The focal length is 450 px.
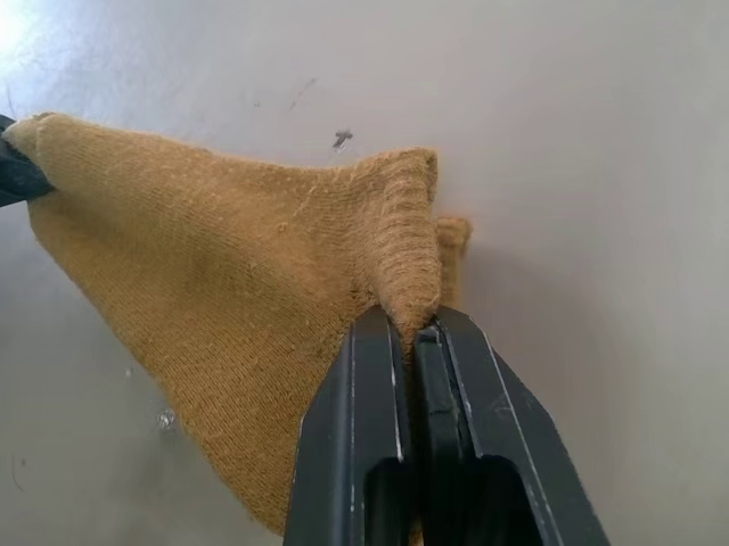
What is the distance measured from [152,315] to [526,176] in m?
0.118

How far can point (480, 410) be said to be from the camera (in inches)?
2.45

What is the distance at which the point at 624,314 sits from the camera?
113 mm

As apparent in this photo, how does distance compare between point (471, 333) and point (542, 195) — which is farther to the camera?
point (542, 195)

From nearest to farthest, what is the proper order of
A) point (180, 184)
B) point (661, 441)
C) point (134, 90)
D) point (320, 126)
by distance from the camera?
1. point (661, 441)
2. point (180, 184)
3. point (320, 126)
4. point (134, 90)

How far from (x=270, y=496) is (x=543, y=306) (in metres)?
0.081

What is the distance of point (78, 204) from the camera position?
15.0 centimetres

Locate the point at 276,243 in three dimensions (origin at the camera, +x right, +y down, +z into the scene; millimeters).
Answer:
(-21, -7, 117)

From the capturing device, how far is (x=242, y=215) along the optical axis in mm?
122

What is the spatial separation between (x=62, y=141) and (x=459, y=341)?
0.468ft

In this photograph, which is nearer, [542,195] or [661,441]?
[661,441]

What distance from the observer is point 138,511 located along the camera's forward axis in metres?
0.134

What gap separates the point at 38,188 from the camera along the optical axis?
0.155 m

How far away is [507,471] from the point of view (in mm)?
57

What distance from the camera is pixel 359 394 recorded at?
64 millimetres

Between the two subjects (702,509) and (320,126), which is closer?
(702,509)

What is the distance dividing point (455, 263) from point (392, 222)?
2.9 centimetres

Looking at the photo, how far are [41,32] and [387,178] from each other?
32.0 centimetres

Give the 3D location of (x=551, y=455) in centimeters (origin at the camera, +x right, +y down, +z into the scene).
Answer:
(2.5, 2.4, 5.7)

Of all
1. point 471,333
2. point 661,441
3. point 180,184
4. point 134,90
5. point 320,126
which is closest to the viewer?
point 471,333

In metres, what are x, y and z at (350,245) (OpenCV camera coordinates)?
(-0.002, -0.007, 0.108)

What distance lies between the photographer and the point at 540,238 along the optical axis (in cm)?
12.7

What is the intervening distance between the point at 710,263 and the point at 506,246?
50mm
